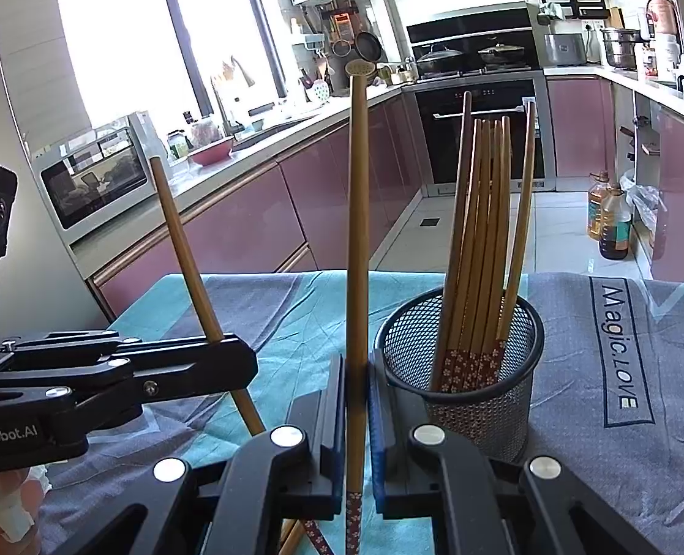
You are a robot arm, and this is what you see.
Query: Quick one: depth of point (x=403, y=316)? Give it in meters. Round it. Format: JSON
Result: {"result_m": 0.22}
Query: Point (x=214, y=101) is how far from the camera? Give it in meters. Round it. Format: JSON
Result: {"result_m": 1.72}
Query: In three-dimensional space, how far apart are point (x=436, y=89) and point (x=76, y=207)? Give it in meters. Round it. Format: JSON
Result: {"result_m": 2.02}
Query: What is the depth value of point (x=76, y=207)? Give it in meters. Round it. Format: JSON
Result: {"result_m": 0.77}
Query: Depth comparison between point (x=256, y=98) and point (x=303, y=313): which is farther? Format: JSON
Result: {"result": "point (x=256, y=98)"}
